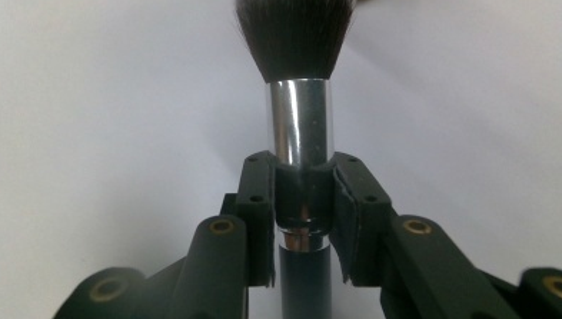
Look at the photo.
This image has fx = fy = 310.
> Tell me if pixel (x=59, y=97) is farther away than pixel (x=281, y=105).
Yes.
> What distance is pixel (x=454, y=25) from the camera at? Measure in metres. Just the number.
0.198
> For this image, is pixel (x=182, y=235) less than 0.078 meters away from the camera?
No.
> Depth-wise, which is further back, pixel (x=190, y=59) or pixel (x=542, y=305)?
pixel (x=190, y=59)
